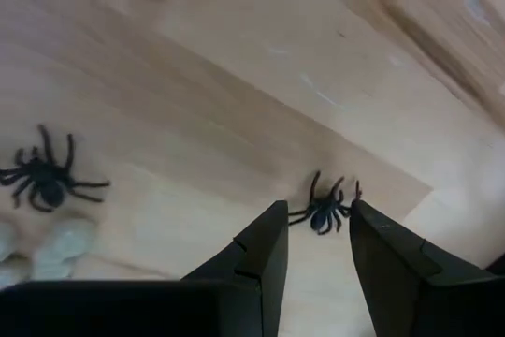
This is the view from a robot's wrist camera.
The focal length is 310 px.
(1) For this image, determine the depth of the small black spider at (326, 214). In centimeters, please. Round it. Don't use digits.
Solution: Twelve centimetres.
